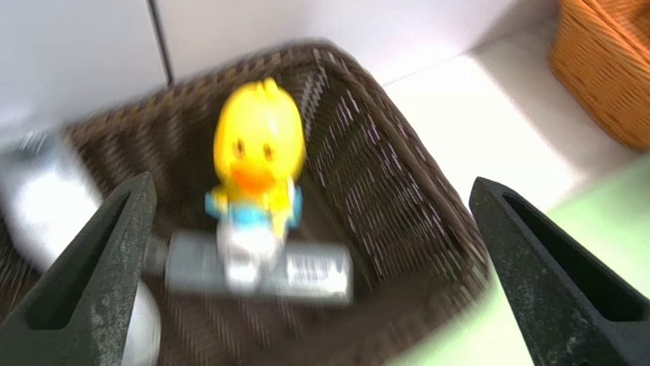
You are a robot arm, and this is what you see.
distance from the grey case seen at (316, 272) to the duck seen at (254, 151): 107 mm
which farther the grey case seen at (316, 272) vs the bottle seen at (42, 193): The grey case
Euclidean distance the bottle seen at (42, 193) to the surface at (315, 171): 200 mm
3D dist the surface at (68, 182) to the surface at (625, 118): 437 mm
